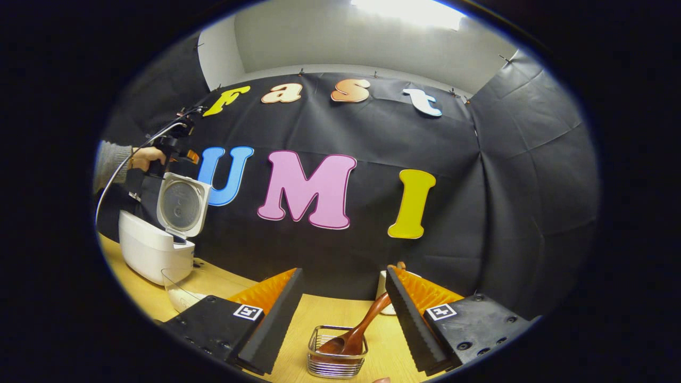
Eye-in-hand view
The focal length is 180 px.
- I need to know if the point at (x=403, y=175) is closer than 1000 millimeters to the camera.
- yes
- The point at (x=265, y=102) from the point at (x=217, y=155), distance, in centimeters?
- 42 centimeters
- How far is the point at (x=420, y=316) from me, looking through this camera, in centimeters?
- 6 centimeters
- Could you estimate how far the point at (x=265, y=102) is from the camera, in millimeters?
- 751 millimeters
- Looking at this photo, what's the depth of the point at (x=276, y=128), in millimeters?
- 697 millimeters
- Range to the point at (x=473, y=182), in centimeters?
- 63 centimeters
